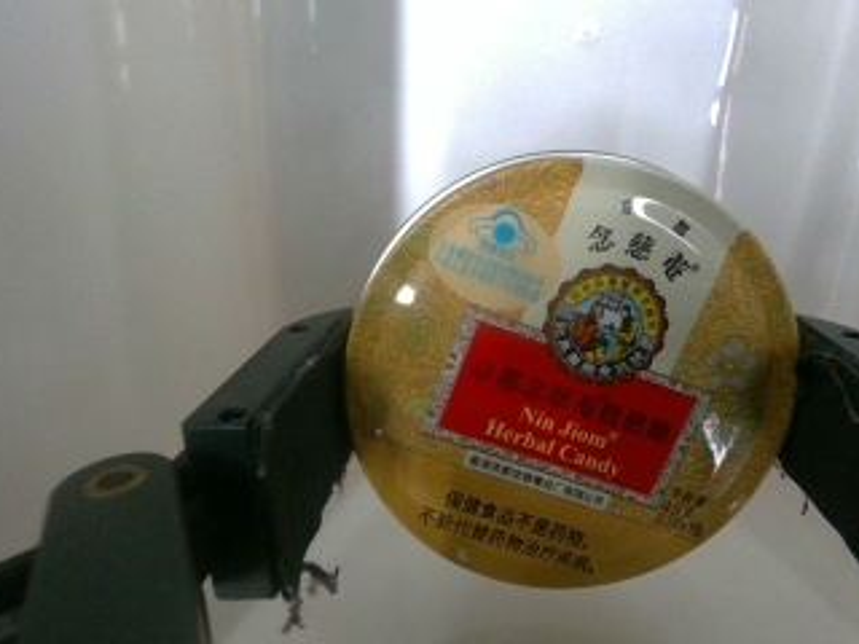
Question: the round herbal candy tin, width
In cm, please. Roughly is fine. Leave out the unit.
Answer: 7

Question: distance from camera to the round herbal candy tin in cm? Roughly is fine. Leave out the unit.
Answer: 8

